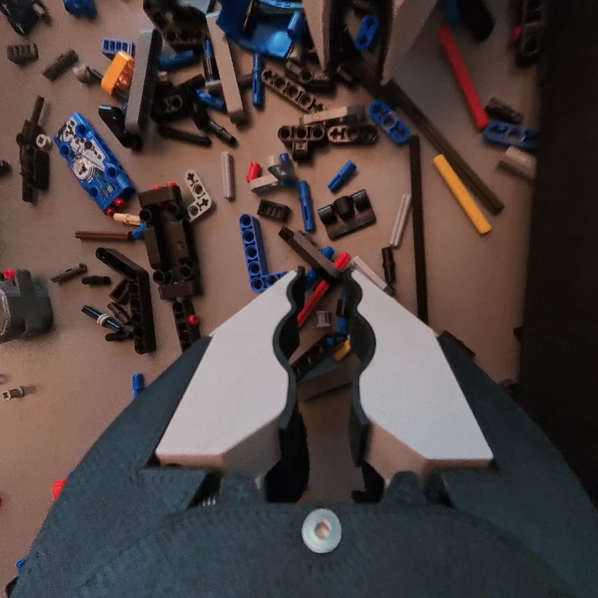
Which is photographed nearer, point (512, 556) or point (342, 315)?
point (512, 556)

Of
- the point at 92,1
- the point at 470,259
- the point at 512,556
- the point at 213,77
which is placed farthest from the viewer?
the point at 92,1

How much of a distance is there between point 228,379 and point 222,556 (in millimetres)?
39

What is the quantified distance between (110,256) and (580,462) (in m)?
0.236

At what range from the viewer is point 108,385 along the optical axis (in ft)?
0.657

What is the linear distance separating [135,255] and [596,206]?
0.215 meters

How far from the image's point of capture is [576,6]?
111 millimetres

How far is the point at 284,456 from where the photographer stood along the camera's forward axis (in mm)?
74

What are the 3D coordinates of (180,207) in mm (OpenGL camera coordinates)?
(-60, 47, -172)

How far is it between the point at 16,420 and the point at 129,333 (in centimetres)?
11.1

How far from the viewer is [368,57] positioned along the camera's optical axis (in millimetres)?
150

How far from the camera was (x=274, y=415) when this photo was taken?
7.1 cm

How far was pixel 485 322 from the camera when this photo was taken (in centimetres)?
13.5

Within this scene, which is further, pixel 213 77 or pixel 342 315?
pixel 213 77

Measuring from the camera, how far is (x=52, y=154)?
0.212 metres

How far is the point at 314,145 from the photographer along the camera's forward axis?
0.516 feet

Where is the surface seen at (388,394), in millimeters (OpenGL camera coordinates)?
(22, -23, -74)
